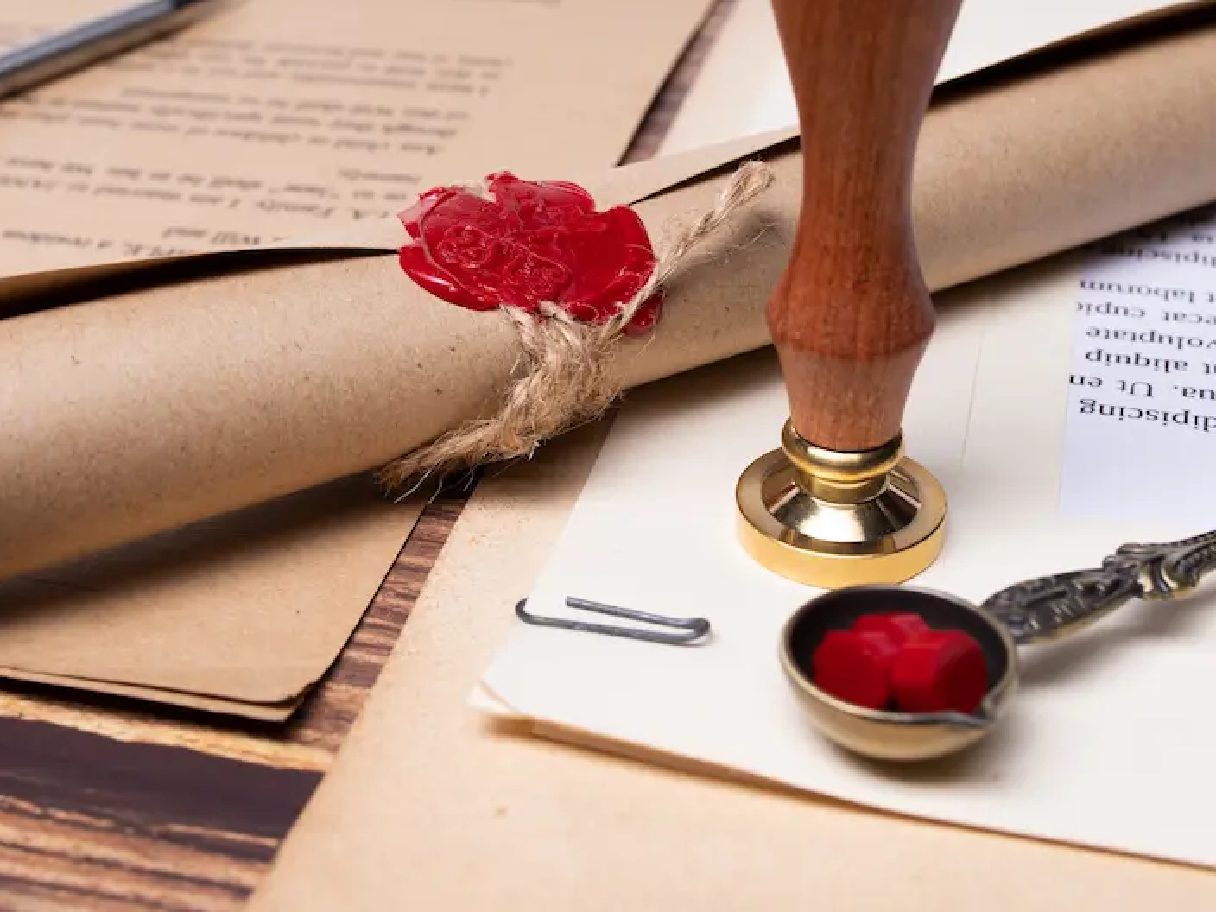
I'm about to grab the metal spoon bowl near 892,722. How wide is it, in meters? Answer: Around 0.025 meters.
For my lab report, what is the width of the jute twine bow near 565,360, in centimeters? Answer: Around 1.7 centimeters.
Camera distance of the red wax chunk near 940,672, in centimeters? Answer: Around 28.2 centimeters.
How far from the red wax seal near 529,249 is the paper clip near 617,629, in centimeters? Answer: Around 5.7 centimeters.
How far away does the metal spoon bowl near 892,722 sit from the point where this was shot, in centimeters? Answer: Around 28.0 centimeters.
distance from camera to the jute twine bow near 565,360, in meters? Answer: Around 0.333 meters.
